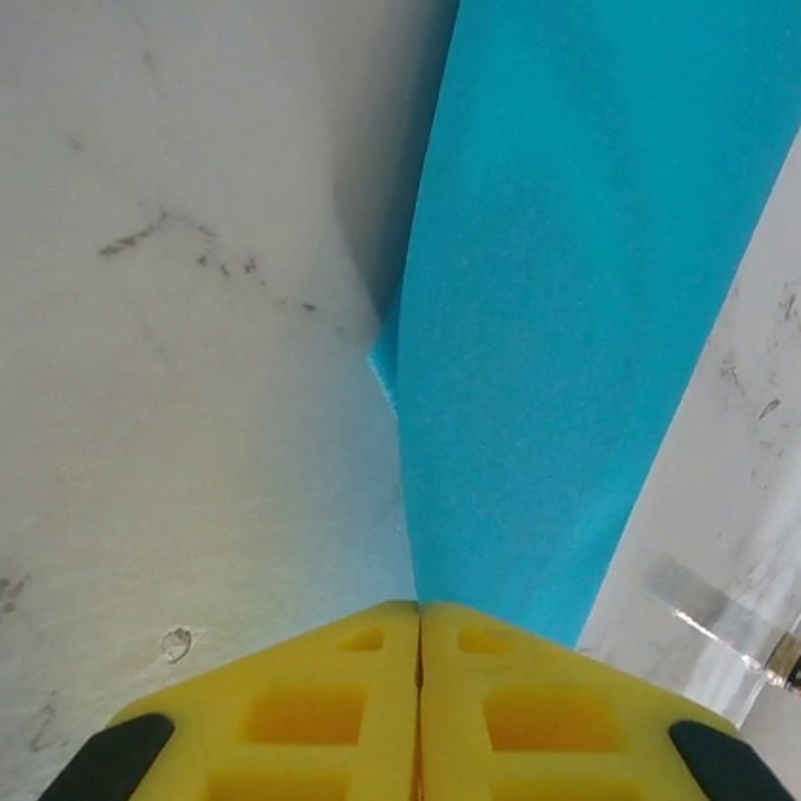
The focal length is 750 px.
- How big is the sideways gap from the hand to the teal paper sheet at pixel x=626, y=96, and which way? I need it in cm. Use signs: + is right.
= 2.6
- what's the forward distance to the teal paper sheet from the fingertips along the tool axis
I need it in cm.
= 3.8
